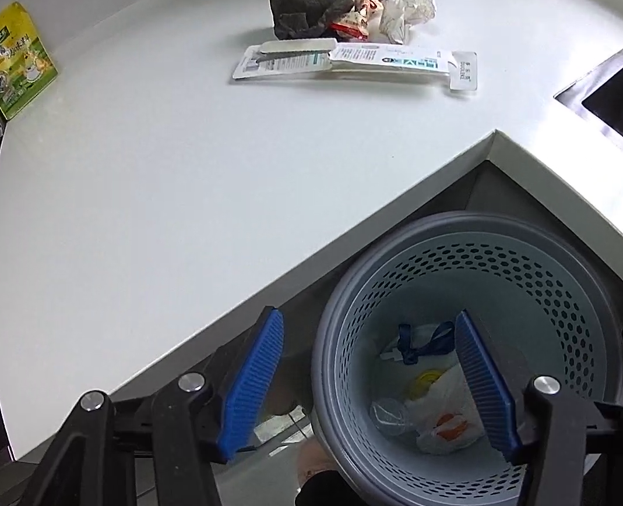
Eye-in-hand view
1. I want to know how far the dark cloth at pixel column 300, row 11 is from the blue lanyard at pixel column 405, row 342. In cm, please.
Roughly 43.4 cm in a straight line.
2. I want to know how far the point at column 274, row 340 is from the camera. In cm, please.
I'd say 11.6 cm.
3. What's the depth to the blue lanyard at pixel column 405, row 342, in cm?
About 47.3 cm from the camera.
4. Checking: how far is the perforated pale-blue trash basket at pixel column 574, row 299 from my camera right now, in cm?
It's about 26.7 cm away.
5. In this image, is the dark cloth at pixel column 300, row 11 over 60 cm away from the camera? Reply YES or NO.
NO.
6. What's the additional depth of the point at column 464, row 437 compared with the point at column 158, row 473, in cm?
Around 32.0 cm, I think.
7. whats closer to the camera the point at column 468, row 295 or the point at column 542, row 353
The point at column 542, row 353 sits closer.
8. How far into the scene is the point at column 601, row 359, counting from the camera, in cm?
Roughly 22.7 cm.
